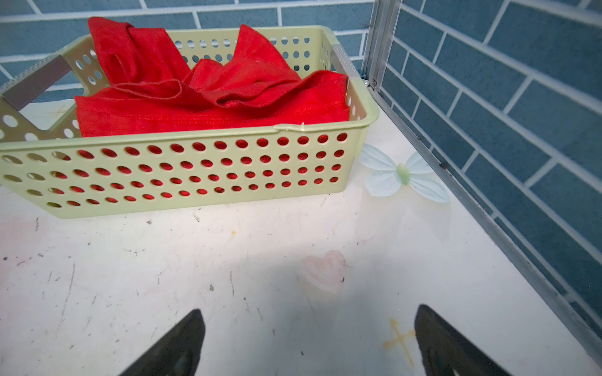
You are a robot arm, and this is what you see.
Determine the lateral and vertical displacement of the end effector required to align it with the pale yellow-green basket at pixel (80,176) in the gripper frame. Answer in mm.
Left: 175 mm, up: 25 mm

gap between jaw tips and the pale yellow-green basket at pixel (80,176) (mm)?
Approximately 197 mm

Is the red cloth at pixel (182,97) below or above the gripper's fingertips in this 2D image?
Above

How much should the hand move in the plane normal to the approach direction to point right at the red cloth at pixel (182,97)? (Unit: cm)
Left: 9.6 cm, up: 7.7 cm

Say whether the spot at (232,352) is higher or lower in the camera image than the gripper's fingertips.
Lower

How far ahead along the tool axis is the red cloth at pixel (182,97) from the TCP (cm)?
Approximately 11.7 cm

